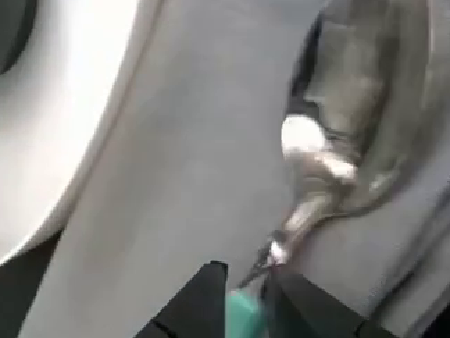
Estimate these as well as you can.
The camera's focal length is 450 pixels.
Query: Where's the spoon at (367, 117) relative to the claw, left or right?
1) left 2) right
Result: 2) right
